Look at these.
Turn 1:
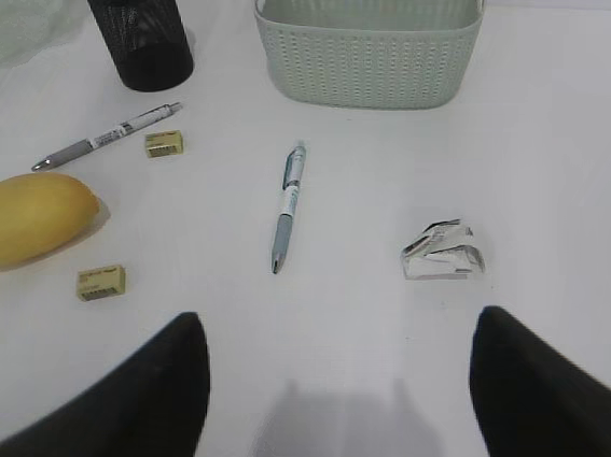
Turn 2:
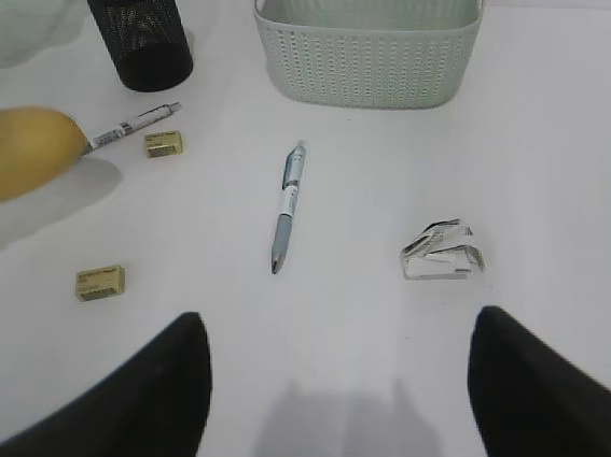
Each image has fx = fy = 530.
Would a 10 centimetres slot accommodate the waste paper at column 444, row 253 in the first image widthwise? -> Yes
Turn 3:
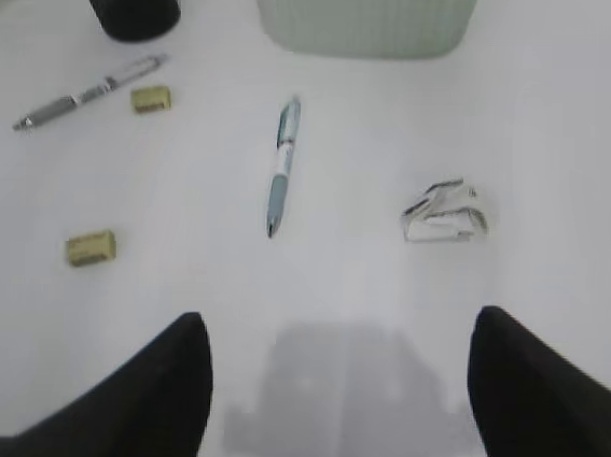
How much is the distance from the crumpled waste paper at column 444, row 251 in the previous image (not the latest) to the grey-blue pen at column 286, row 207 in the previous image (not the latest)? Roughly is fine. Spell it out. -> Thirteen centimetres
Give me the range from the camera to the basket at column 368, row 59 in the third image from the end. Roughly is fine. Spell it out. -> Forty-seven centimetres
